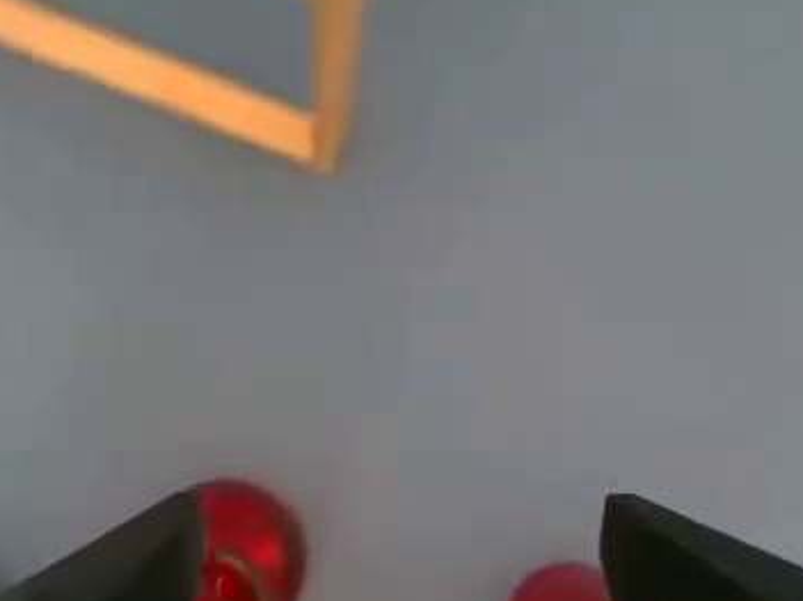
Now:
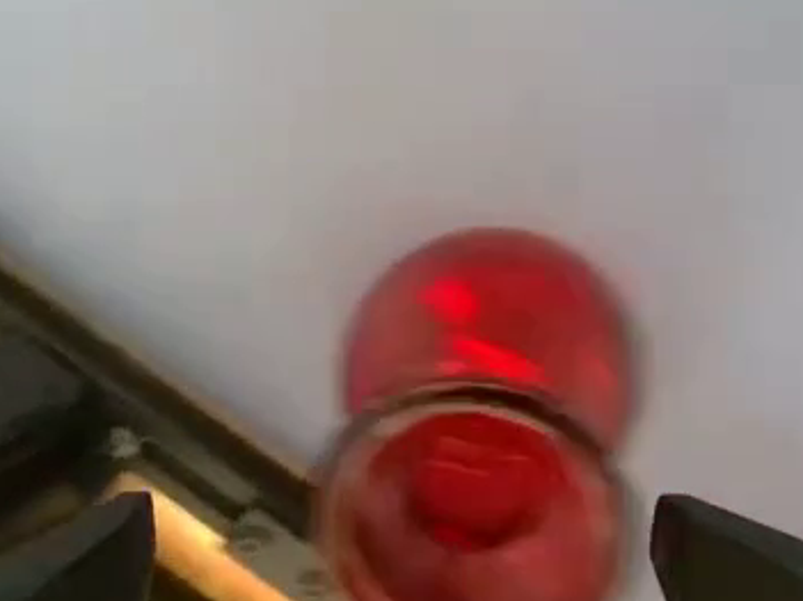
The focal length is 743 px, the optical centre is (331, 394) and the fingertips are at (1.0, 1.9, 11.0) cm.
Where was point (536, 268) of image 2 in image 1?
[249, 497]
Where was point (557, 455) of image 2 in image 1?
[250, 595]
